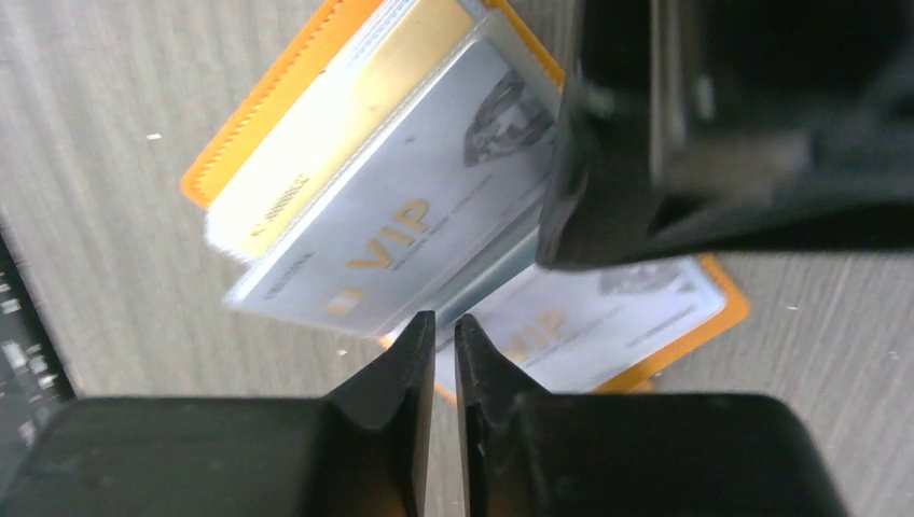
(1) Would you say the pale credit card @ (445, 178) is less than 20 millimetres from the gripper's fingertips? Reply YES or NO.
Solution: NO
